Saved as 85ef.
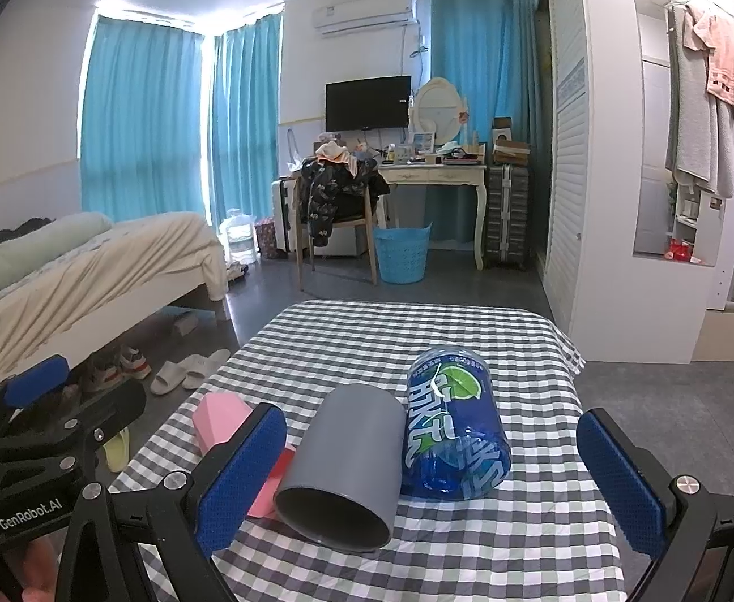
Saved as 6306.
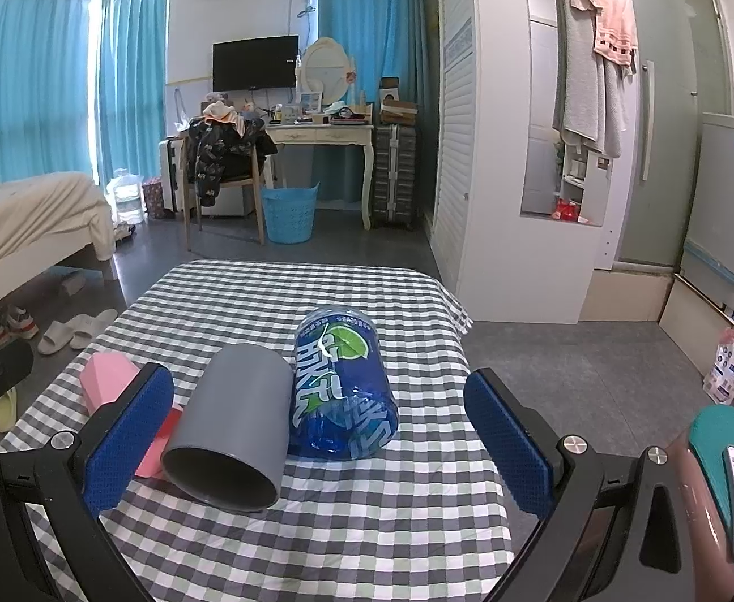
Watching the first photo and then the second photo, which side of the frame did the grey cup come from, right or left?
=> right
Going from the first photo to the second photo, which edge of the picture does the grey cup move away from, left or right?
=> right
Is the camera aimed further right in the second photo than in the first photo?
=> yes
